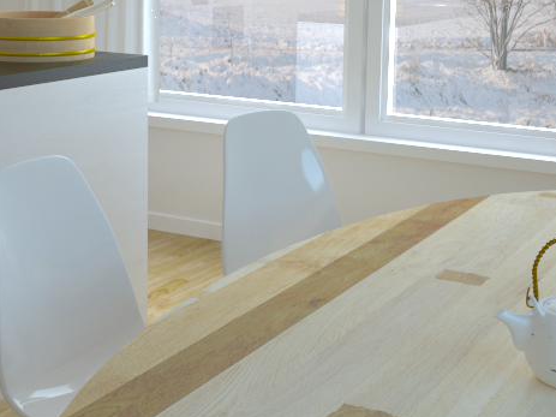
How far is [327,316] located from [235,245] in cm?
92

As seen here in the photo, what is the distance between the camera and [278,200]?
2.82 meters

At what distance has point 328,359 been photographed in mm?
1619

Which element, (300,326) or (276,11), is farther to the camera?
(276,11)

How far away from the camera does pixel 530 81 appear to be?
411 cm

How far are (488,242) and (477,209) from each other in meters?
0.28

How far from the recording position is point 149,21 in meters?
4.73

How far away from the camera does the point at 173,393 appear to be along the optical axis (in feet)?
4.91

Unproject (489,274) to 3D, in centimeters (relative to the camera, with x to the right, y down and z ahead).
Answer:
(40, 12, 203)

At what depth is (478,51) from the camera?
4.19 m

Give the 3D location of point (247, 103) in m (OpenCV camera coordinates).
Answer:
(-0.13, -0.47, 4.74)

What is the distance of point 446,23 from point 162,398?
9.96ft

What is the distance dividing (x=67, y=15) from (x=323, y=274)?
186 cm

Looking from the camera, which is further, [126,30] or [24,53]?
[126,30]

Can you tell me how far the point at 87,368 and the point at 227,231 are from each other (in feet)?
1.94

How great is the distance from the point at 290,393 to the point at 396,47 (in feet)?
9.95

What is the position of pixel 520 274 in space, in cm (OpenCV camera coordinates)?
(46, 12, 203)

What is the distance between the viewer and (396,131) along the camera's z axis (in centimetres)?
440

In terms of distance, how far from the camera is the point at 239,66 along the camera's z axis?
4.74 meters

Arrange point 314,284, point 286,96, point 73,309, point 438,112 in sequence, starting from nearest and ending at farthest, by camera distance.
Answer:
1. point 314,284
2. point 73,309
3. point 438,112
4. point 286,96

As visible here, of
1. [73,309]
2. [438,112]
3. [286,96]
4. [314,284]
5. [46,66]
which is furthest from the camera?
[286,96]

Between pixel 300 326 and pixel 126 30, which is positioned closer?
pixel 300 326

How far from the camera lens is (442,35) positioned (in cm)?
425
